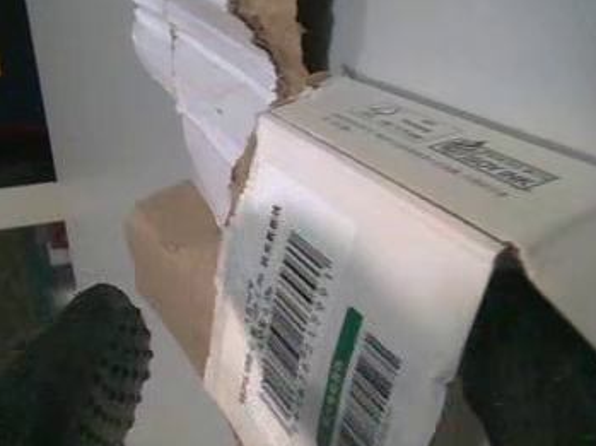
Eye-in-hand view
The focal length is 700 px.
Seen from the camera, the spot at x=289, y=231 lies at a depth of 12.5 cm.
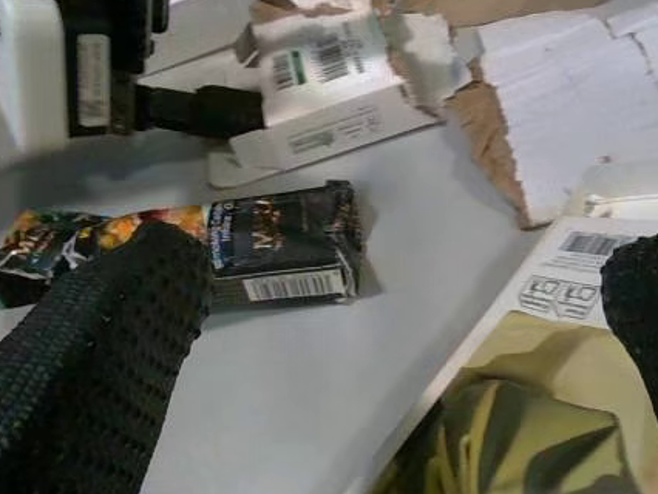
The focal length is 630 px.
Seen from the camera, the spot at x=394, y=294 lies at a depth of 20.0 cm.
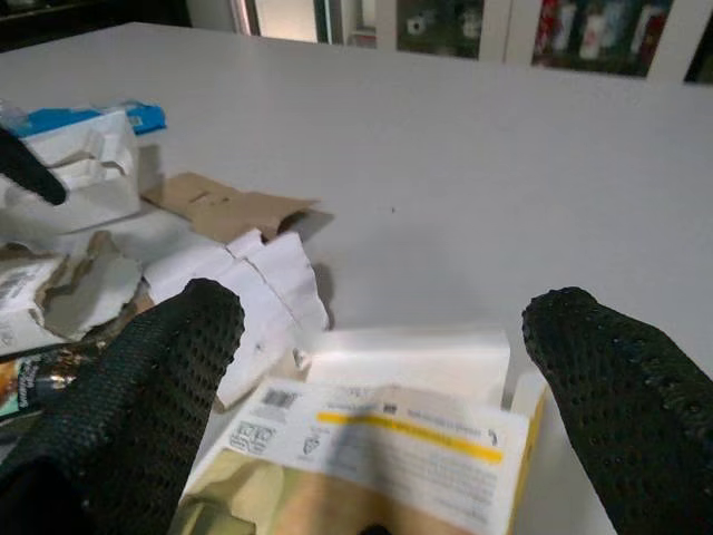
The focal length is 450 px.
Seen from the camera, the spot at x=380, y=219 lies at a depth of 30.0 cm.
